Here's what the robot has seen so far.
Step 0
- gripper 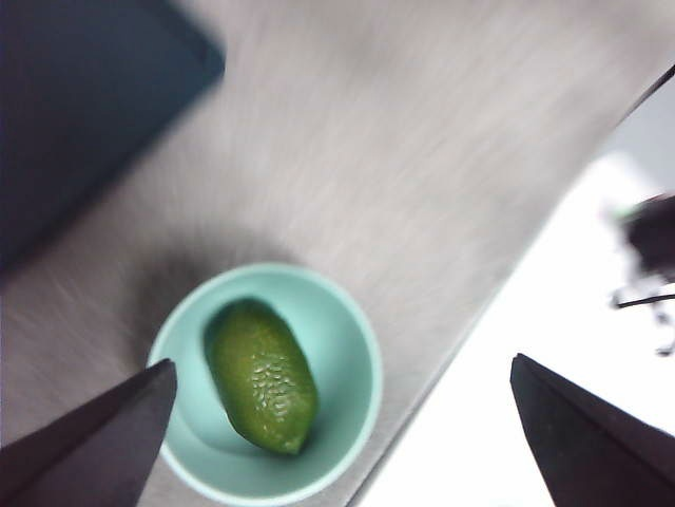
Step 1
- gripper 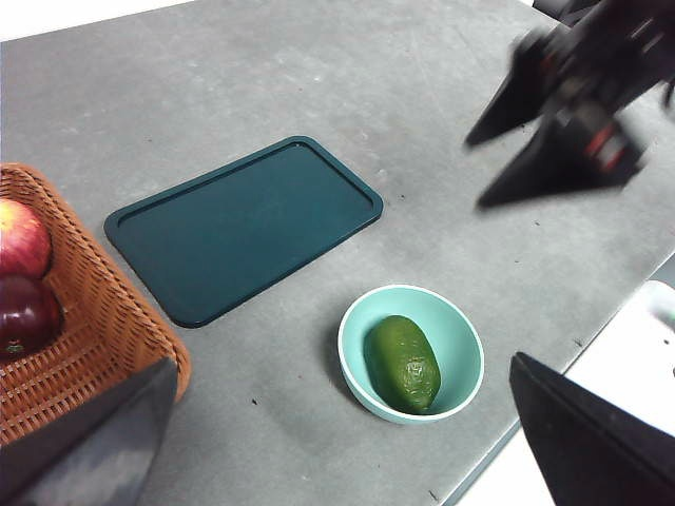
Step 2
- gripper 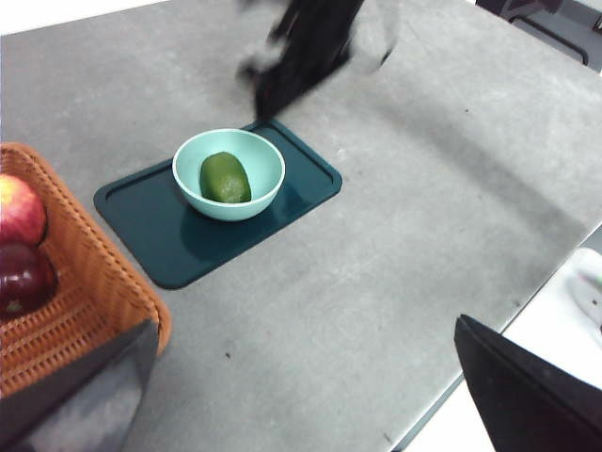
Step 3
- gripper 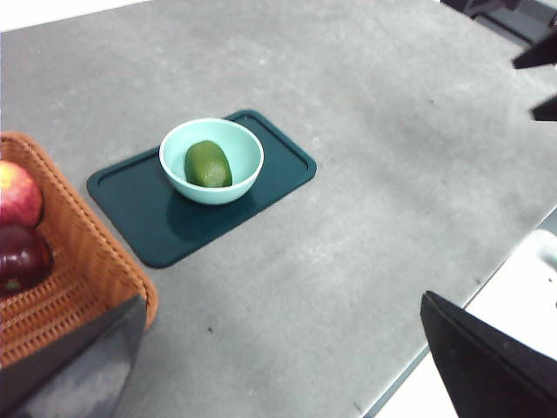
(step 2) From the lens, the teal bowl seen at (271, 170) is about 50.0 cm away.
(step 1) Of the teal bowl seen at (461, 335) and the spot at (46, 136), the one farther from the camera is the spot at (46, 136).
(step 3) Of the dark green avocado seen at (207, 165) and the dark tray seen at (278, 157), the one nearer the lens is the dark green avocado.
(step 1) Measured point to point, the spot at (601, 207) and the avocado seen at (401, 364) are 39.2 cm apart.
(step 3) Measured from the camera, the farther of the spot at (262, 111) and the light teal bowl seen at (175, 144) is the spot at (262, 111).
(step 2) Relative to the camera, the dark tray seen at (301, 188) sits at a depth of 54.0 cm.
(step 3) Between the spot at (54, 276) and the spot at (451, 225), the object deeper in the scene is the spot at (451, 225).
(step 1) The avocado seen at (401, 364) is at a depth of 38.8 cm.
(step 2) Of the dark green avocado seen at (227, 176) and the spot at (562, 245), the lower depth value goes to the dark green avocado seen at (227, 176).
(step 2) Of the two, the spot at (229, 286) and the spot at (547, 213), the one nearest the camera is the spot at (229, 286).
